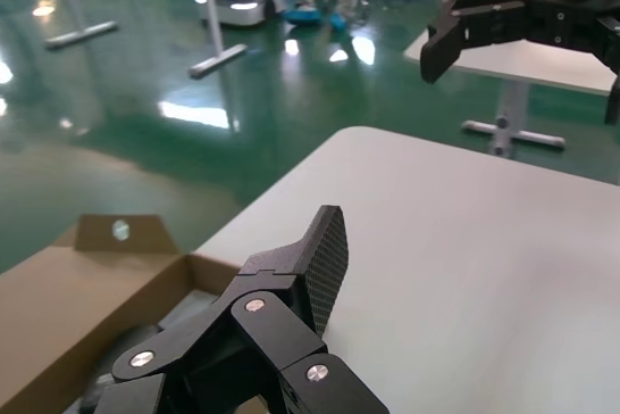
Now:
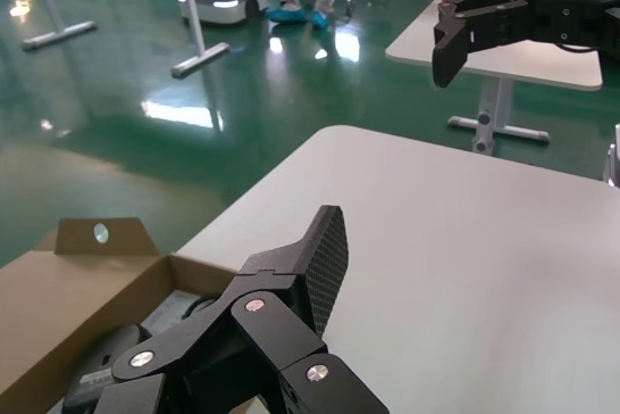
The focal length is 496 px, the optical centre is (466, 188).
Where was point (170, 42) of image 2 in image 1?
[189, 43]
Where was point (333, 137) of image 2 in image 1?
[350, 138]
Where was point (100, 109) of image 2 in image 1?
[118, 108]
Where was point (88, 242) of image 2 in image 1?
[107, 239]
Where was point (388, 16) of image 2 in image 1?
[404, 20]
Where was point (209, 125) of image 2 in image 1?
[225, 126]
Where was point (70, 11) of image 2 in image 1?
[93, 12]
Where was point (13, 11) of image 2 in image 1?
[36, 11]
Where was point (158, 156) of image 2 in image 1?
[174, 155]
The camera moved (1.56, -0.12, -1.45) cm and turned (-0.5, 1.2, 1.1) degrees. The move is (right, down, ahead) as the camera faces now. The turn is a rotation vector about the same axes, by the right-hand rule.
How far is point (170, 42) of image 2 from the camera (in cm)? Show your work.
In image 1: (189, 43)
Lens distortion: small
With the camera's turn undone = (189, 43) rotated by (0.5, -1.2, -1.1) degrees = (172, 42)
Shift in x = 172 − 170 = 2 px, too small to triangulate
Depth by eye ≈ 359.4 cm
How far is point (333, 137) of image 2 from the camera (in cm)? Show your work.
In image 1: (350, 138)
Lens distortion: small
With the camera's turn undone = (350, 138) rotated by (0.5, -1.2, -1.1) degrees = (338, 136)
Shift in x = 338 − 333 = 5 px, too small to triangulate
Depth by eye ≈ 96.9 cm
